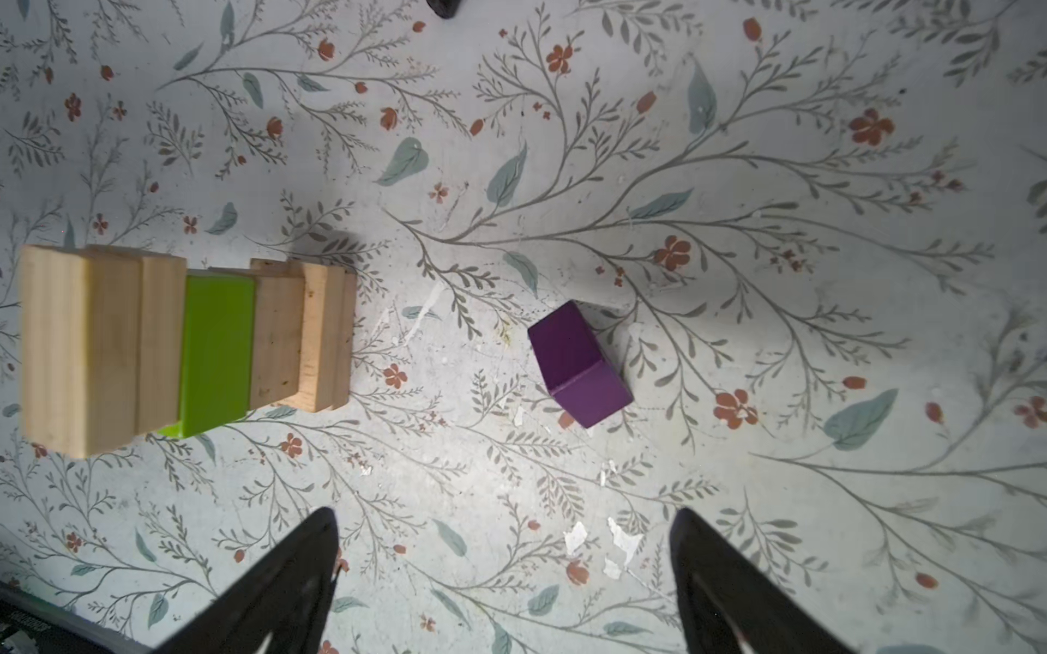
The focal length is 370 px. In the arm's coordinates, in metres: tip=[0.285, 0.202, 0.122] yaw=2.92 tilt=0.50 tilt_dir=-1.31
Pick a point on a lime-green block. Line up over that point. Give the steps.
Lime-green block: at (220, 296)
Going straight down, the gripper lands at: (549, 413)
Gap right in the picture ≈ -0.124 m
Gap up in the picture ≈ 0.057 m
Picture right, in the arm's axes = (cos(yaw), sin(yaw)) = (cos(2.92), sin(2.92)) = (-0.976, 0.220)
Picture up, in the arm's axes = (-sin(yaw), cos(yaw)) = (-0.220, -0.976)
Move = gap right × picture right + gap up × picture up = -0.124 × (-0.976, 0.220) + 0.057 × (-0.220, -0.976) = (0.108, -0.083) m
Goal = tip + move = (0.285, 0.202) + (0.108, -0.083) = (0.393, 0.119) m
Distance to move = √(0.108² + (-0.083)²) = 0.136 m
Already lined up (within 0.02 m)? 0.136 ≥ 0.02, so no
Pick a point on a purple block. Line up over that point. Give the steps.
Purple block: at (583, 385)
Going straight down, the gripper lands at: (549, 413)
Gap right in the picture ≈ 0.018 m
Gap up in the picture ≈ 0.020 m
Picture right, in the arm's axes = (cos(yaw), sin(yaw)) = (cos(2.92), sin(2.92)) = (-0.976, 0.220)
Picture up, in the arm's axes = (-sin(yaw), cos(yaw)) = (-0.220, -0.976)
Move = gap right × picture right + gap up × picture up = 0.018 × (-0.976, 0.220) + 0.020 × (-0.220, -0.976) = (-0.022, -0.016) m
Goal = tip + move = (0.285, 0.202) + (-0.022, -0.016) = (0.263, 0.186) m
Distance to move = √((-0.022)² + (-0.016)²) = 0.027 m
Already lined up (within 0.02 m)? 0.027 ≥ 0.02, so no
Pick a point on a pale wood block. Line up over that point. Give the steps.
Pale wood block: at (278, 289)
Going straight down, the gripper lands at: (549, 413)
Gap right in the picture ≈ -0.124 m
Gap up in the picture ≈ 0.061 m
Picture right, in the arm's axes = (cos(yaw), sin(yaw)) = (cos(2.92), sin(2.92)) = (-0.976, 0.220)
Picture up, in the arm's axes = (-sin(yaw), cos(yaw)) = (-0.220, -0.976)
Move = gap right × picture right + gap up × picture up = -0.124 × (-0.976, 0.220) + 0.061 × (-0.220, -0.976) = (0.108, -0.087) m
Goal = tip + move = (0.285, 0.202) + (0.108, -0.087) = (0.393, 0.115) m
Distance to move = √(0.108² + (-0.087)²) = 0.139 m
Already lined up (within 0.02 m)? 0.139 ≥ 0.02, so no
